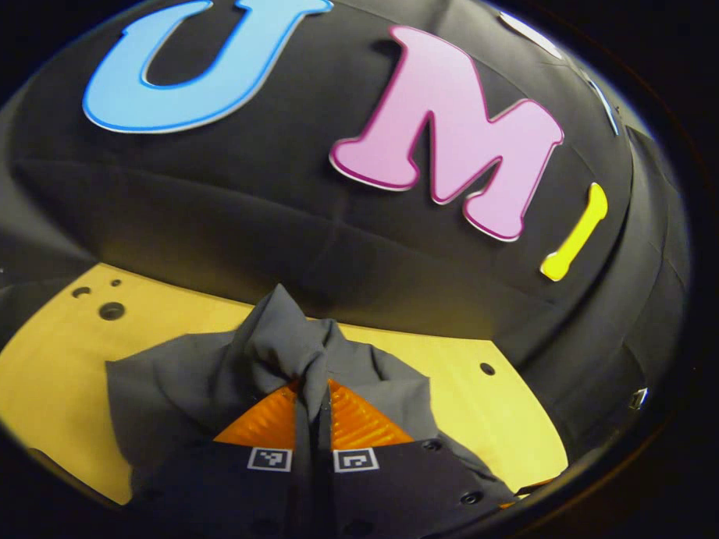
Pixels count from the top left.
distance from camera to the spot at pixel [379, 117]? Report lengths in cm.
around 24.6 cm
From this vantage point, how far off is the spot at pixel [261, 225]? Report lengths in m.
around 0.316 m
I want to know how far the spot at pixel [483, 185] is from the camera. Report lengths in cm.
around 32.1 cm
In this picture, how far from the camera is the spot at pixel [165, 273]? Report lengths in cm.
around 34.7 cm
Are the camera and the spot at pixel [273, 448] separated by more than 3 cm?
yes
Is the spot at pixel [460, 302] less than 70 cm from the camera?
yes
